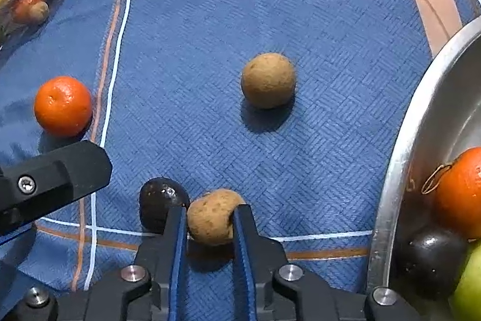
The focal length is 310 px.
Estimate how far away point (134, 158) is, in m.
0.170
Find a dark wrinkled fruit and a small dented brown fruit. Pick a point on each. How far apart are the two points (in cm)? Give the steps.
Dark wrinkled fruit: at (160, 194), depth ≈ 13.8 cm
Small dented brown fruit: at (211, 212), depth ≈ 11.9 cm
Difference across the image ≈ 2.3 cm
Depth difference = 13.8 − 11.9 = 1.9 cm
Distance = √(difference across the image² + depth difference²) = √(2.3² + 1.9²) = 3.0 cm
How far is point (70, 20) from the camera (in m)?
0.251
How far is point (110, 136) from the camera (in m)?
0.184
